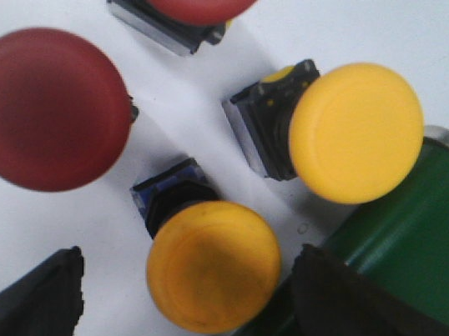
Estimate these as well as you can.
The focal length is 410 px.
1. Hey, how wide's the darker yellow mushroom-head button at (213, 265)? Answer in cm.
3.7 centimetres
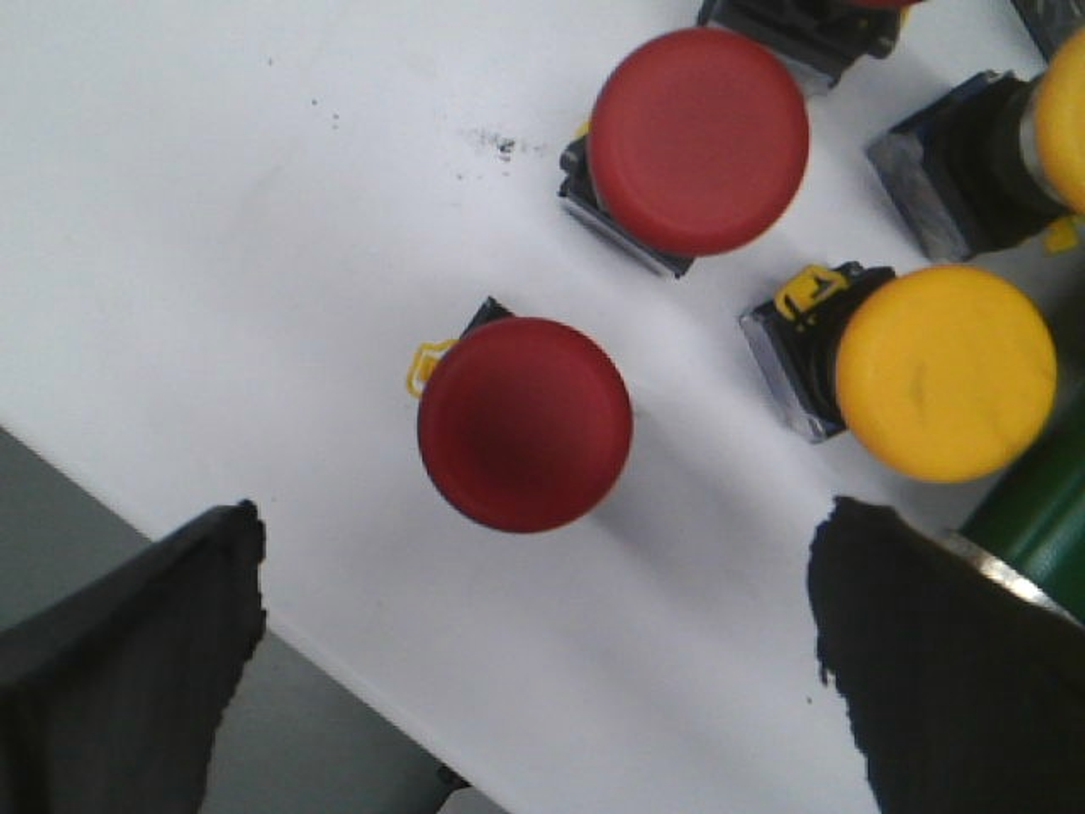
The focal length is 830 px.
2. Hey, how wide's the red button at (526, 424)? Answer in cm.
3.8 centimetres
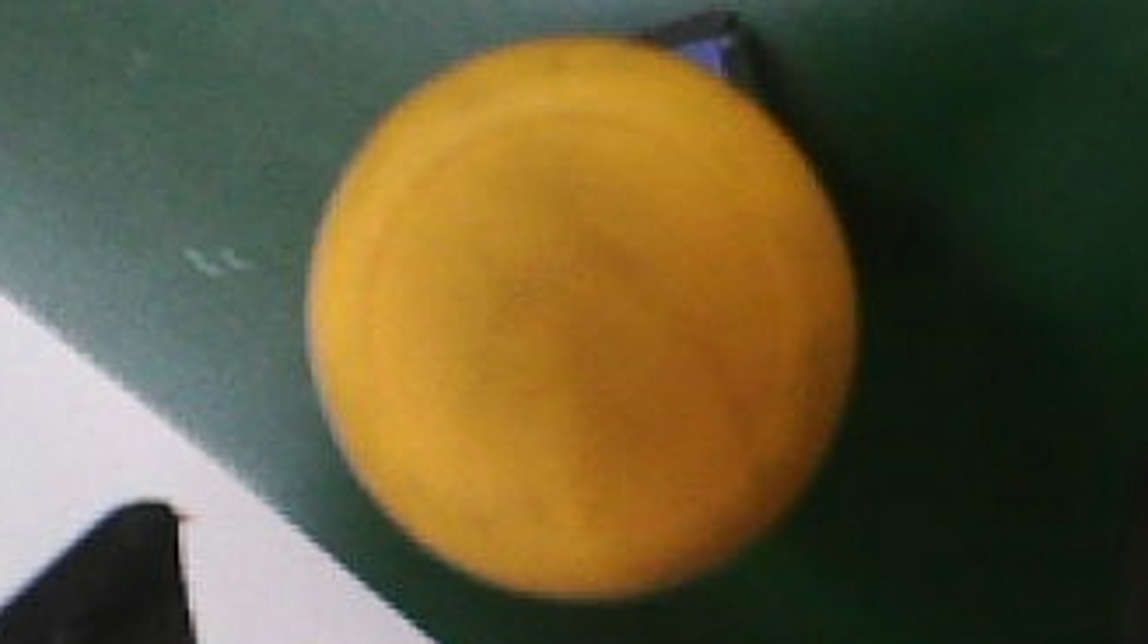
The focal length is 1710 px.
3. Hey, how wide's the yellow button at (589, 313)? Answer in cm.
4.0 centimetres
